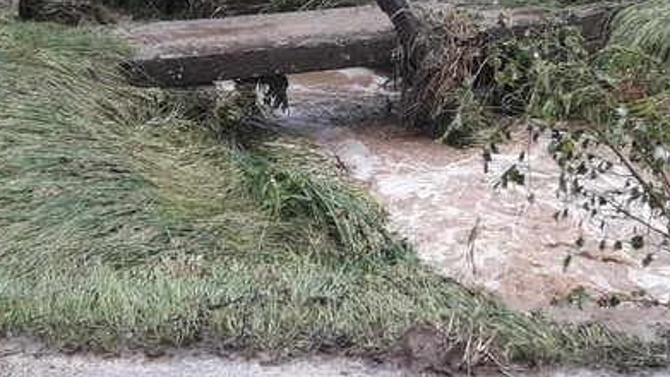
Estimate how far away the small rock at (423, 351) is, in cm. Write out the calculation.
Edge pixels: (397, 349), (449, 349)
True size ≈ 19.6 cm
Apparent size = 449 - 397 = 52 px
Focal length ≈ 1360 px
Depth = focal length · true size / apparent size = 1360 · 19.6 / 52 = 512.6 cm
